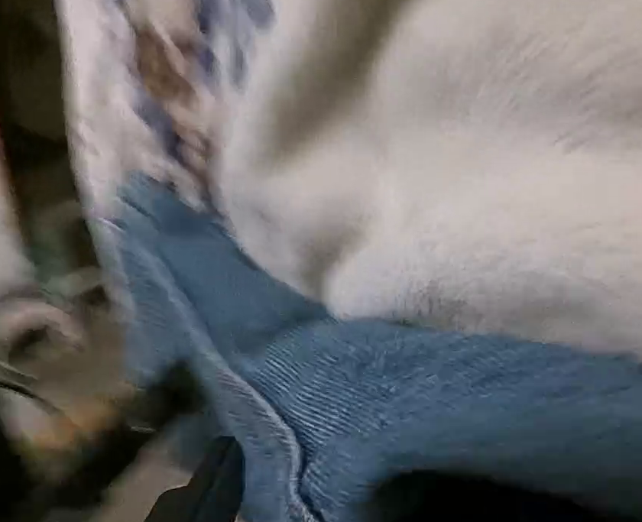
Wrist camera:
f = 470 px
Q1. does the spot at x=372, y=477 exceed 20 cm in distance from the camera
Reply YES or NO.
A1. NO

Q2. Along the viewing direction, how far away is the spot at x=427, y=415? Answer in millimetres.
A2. 83 mm, roughly.

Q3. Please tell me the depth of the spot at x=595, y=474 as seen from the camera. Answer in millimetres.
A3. It's 63 mm away.

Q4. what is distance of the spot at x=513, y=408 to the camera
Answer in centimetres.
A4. Looks like 7.4 cm.

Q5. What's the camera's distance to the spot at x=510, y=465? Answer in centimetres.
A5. The depth is 7.1 cm.

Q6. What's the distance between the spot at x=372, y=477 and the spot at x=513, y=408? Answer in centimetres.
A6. Somewhere around 3.1 cm.

